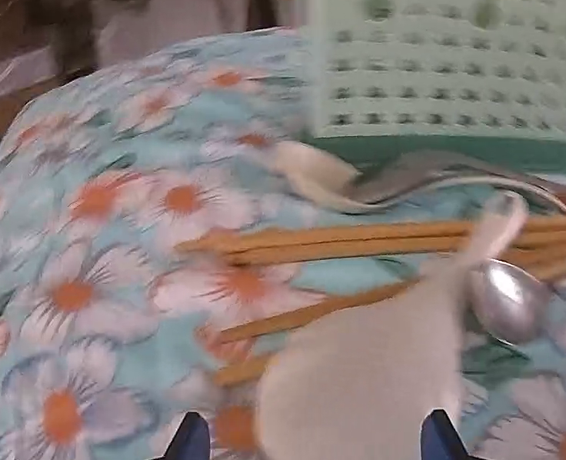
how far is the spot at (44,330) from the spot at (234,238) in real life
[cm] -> 9.2
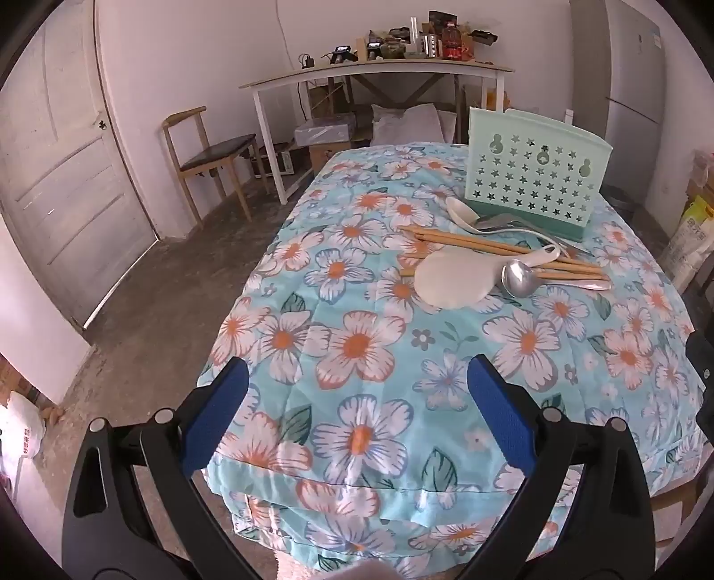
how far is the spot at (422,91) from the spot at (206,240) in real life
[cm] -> 171.9
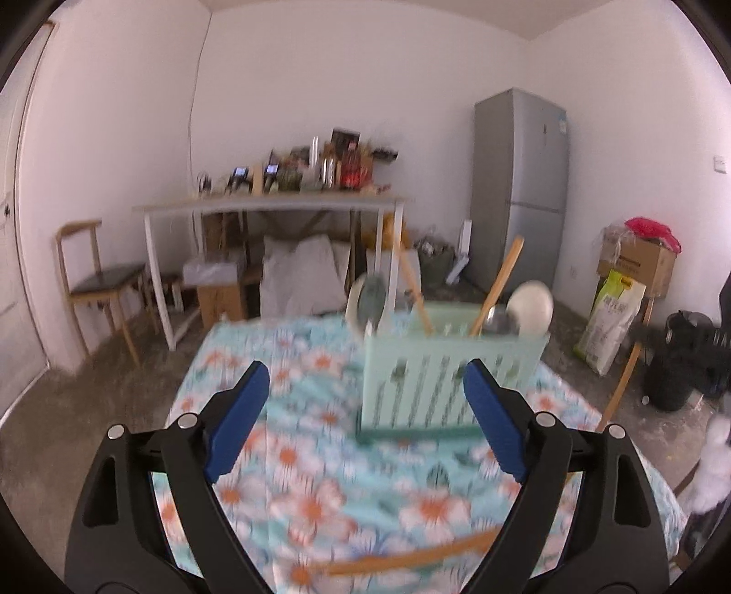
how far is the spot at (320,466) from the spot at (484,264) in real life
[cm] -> 212.8
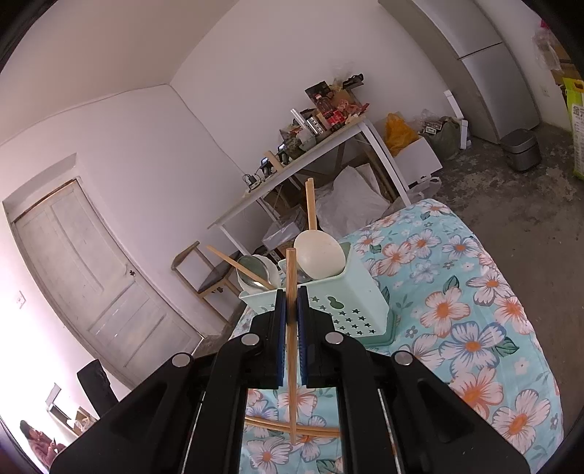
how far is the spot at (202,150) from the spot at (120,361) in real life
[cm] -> 233.7
